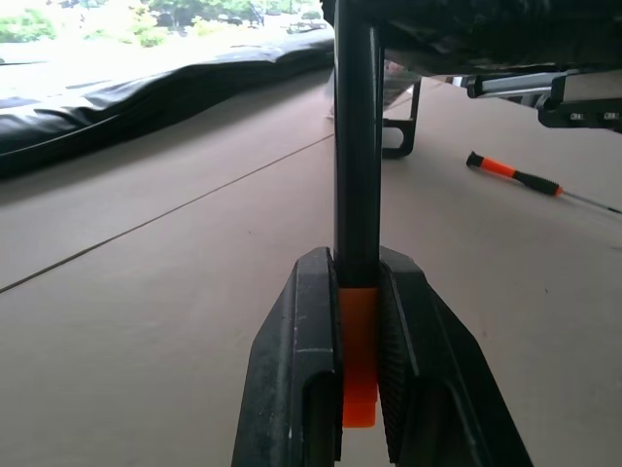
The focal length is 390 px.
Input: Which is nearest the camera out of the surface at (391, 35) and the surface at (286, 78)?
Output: surface at (391, 35)
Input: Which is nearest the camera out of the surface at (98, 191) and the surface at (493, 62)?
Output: surface at (493, 62)
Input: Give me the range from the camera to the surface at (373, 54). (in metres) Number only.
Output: 0.078
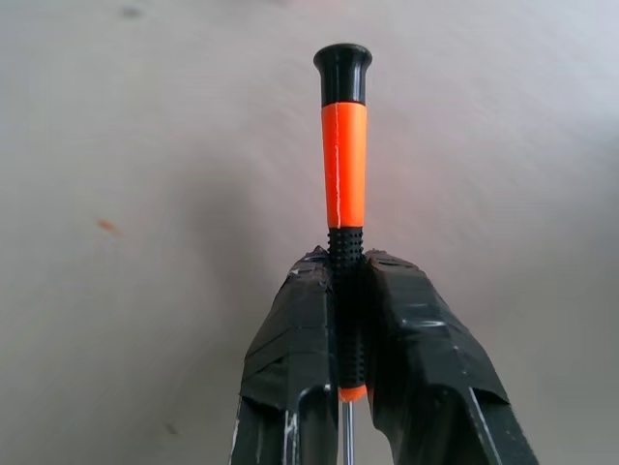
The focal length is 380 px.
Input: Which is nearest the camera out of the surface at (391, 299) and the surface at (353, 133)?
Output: surface at (391, 299)
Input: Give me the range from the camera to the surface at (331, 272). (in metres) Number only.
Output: 0.088
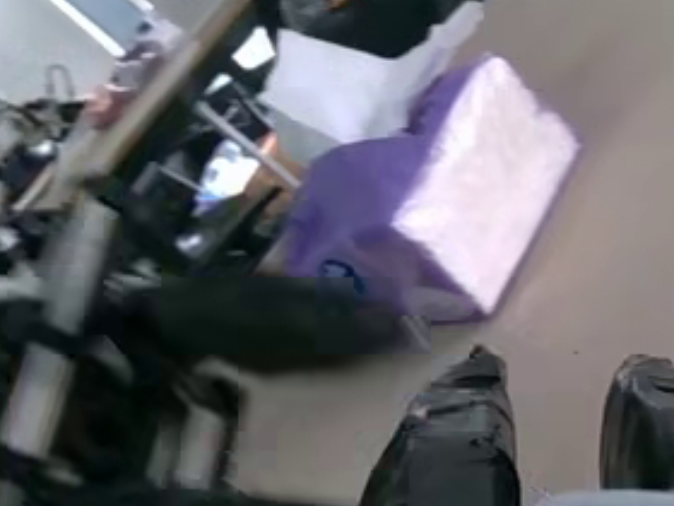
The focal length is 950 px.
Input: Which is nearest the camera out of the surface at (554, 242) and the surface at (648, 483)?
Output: surface at (648, 483)
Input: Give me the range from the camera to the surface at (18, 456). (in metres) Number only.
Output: 0.190
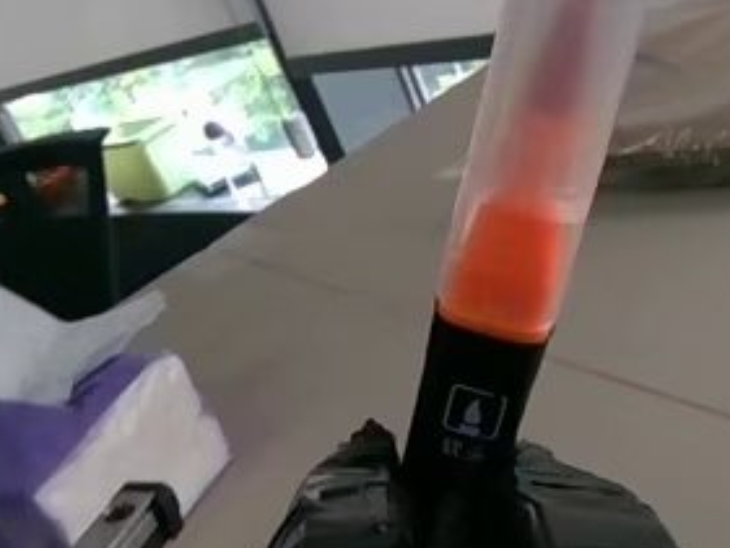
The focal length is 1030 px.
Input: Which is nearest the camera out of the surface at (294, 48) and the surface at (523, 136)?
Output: surface at (523, 136)
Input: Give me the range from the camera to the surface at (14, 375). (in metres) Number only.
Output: 0.437
